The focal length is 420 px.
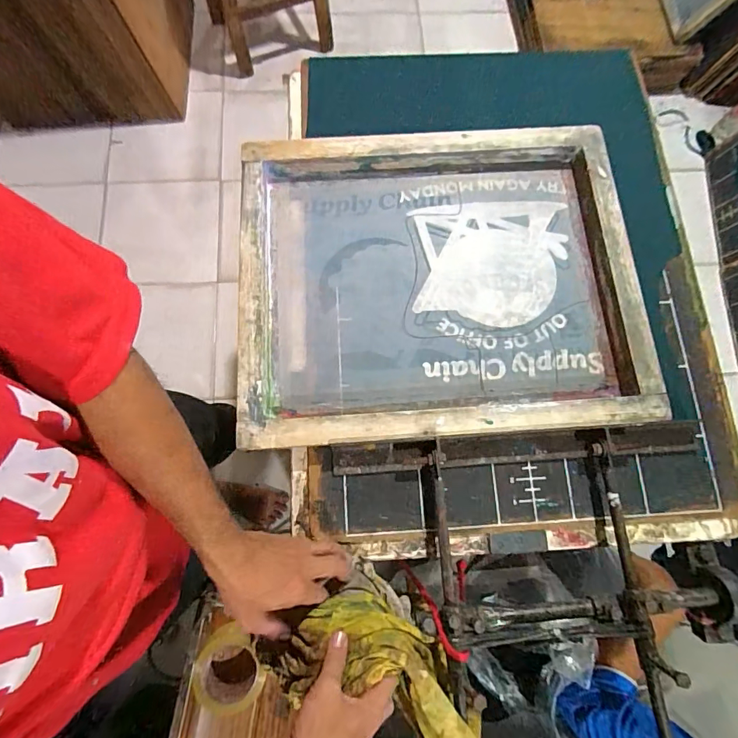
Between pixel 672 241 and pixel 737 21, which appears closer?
pixel 672 241

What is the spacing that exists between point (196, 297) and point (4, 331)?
1.256 m

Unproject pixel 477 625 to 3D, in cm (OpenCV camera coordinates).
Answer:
(12.5, 29.5, 48.3)

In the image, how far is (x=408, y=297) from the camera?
2.076 feet

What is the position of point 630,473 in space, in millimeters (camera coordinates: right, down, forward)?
(356, 142, 573)

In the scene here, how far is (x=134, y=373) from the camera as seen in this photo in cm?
33.2

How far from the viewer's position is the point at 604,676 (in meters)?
0.754

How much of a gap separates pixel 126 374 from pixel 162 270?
49.01 inches

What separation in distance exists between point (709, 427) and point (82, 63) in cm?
195.0

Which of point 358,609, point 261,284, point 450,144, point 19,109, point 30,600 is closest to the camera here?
point 30,600

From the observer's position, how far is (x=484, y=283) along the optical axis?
2.083ft

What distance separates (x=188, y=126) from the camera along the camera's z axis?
158.1 cm

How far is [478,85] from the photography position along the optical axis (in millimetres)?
751

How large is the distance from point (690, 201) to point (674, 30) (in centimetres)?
63.5

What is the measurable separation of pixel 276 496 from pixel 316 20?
74.23 inches

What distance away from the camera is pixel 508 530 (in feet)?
1.801

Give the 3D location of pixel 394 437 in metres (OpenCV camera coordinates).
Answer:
(0.033, 0.089, 0.544)

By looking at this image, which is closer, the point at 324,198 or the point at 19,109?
the point at 324,198

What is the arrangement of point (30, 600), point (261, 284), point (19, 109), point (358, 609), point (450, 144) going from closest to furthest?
1. point (30, 600)
2. point (358, 609)
3. point (261, 284)
4. point (450, 144)
5. point (19, 109)

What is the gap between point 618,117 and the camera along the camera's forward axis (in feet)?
2.330

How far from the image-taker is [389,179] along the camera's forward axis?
26.73 inches

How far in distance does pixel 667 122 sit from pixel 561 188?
1.528 meters

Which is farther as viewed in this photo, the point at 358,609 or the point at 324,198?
the point at 324,198
